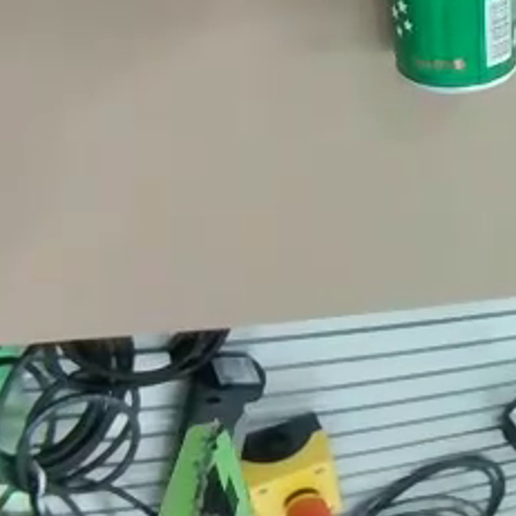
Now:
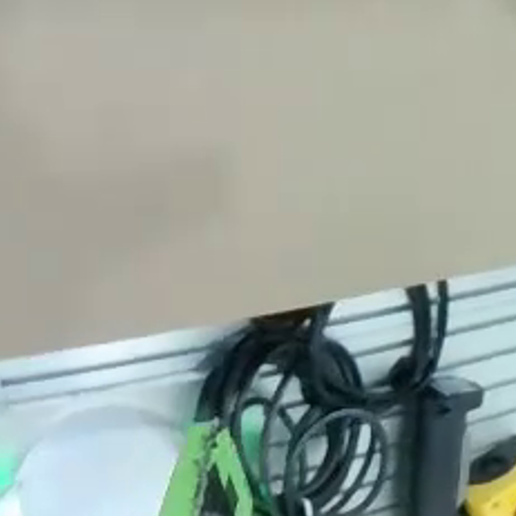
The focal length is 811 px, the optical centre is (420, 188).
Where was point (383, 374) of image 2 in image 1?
[159, 341]
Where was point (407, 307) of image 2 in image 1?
hidden
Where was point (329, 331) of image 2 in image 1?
hidden
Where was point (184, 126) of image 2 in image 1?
out of view
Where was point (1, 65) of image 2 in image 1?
out of view
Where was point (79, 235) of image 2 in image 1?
out of view
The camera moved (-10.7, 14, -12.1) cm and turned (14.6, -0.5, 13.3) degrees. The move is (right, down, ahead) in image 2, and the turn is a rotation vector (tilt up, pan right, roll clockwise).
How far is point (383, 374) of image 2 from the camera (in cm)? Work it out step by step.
Match in image 1: (159, 341)
Lens distortion: too large to triangulate
Estimated depth ≈ 62.9 cm
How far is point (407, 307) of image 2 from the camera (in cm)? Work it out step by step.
Match in image 1: hidden, so can't triangulate
Estimated depth ≈ 62.6 cm
